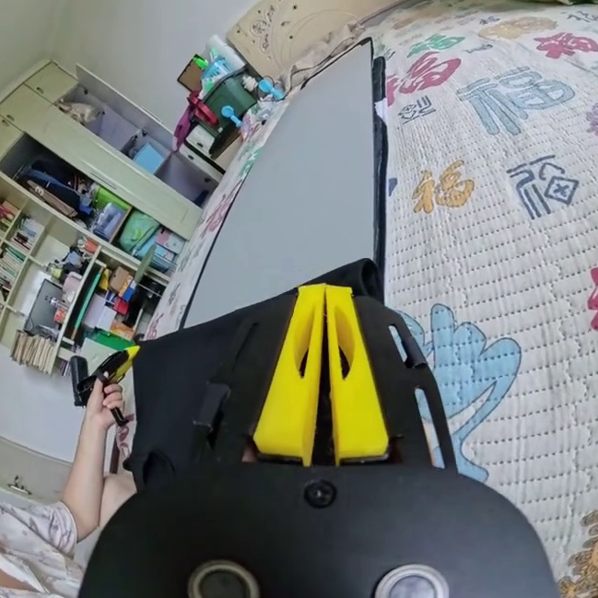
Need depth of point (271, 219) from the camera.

Approximately 61.9 cm

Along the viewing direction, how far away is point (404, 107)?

Approximately 45.7 cm

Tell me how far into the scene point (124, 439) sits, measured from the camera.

Approximately 84.1 cm

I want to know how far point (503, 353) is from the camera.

Approximately 18.7 cm

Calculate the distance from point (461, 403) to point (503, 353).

Approximately 6.0 cm

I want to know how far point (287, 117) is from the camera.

Approximately 116.7 cm

